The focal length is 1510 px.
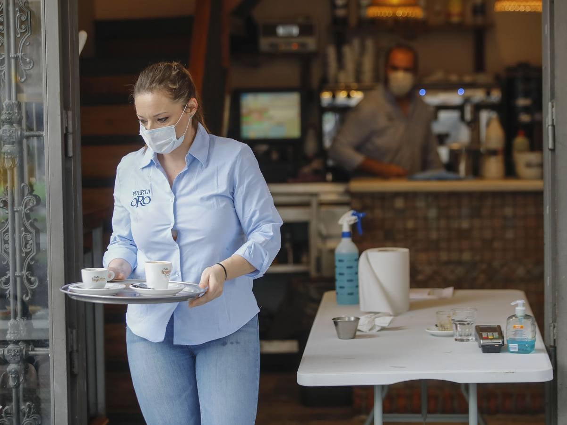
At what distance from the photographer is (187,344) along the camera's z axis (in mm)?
4295

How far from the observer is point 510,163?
1505 cm

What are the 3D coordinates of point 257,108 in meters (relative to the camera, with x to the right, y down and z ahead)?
(-0.27, -1.07, 15.49)

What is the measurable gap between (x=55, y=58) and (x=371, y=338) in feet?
4.76

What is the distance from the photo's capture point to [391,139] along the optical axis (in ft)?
38.3

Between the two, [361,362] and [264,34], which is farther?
[264,34]

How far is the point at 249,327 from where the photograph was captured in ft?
14.4

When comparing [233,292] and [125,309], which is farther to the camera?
[125,309]

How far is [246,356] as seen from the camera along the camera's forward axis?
434 centimetres

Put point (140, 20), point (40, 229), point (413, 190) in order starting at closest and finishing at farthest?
point (40, 229)
point (413, 190)
point (140, 20)

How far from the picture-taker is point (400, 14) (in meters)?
14.5

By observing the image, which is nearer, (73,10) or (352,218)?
(73,10)

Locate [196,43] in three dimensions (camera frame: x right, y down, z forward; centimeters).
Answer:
(-61, -118, 1045)

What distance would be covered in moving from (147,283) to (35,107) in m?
1.44

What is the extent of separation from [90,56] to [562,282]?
27.8 ft

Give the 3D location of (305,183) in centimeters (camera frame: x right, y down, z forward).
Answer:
(17, -21, 1112)

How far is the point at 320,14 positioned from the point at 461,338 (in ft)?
36.7

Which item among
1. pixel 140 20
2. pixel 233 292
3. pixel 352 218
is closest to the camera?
pixel 233 292

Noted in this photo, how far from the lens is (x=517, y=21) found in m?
15.6

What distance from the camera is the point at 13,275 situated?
5336 millimetres

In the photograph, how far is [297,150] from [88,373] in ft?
27.5

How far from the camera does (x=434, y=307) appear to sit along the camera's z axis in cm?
621

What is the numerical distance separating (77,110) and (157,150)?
104cm
